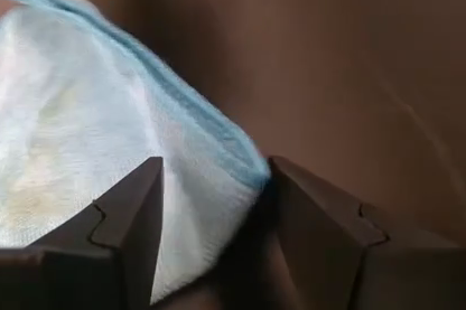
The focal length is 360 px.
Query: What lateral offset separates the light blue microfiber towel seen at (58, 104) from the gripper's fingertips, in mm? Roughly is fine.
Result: Should be 72 mm to the left.
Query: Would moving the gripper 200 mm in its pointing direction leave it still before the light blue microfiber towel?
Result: Nope
